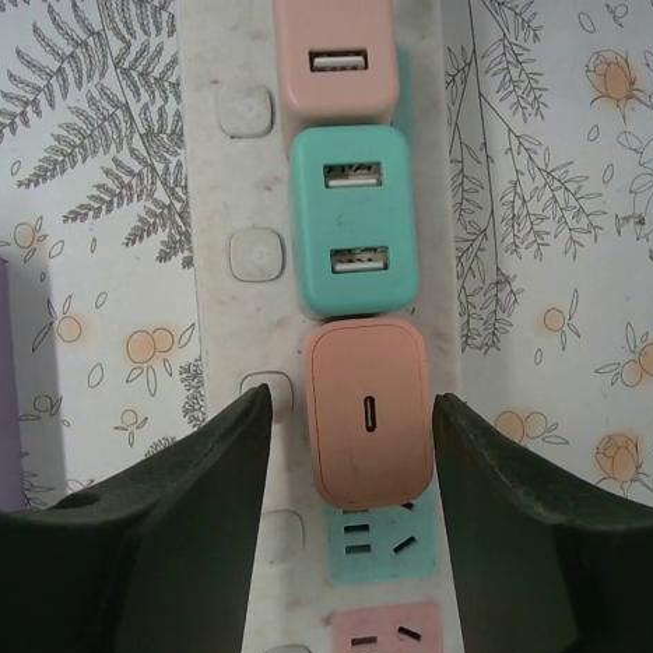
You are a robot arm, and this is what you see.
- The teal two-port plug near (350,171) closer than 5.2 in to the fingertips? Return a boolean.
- True
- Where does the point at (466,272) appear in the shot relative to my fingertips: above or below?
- In the shot, the point at (466,272) is above the fingertips.
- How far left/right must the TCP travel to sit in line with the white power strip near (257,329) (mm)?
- 27 mm to the left, more or less.
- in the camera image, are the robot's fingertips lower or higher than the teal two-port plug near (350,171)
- The robot's fingertips are lower in the camera image.
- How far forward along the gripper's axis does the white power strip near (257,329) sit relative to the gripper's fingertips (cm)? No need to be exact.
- 2 cm forward.
